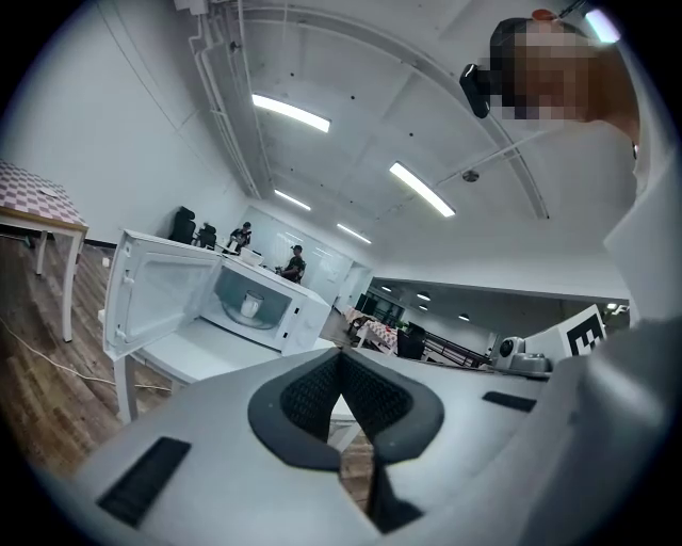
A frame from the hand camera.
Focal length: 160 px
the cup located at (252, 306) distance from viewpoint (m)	0.58
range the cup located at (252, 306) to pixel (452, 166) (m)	3.29
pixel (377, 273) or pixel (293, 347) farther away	pixel (377, 273)
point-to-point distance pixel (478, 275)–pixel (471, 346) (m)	5.71
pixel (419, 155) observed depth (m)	2.26
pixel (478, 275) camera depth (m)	2.42
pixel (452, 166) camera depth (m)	2.10
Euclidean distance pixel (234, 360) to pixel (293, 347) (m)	0.21
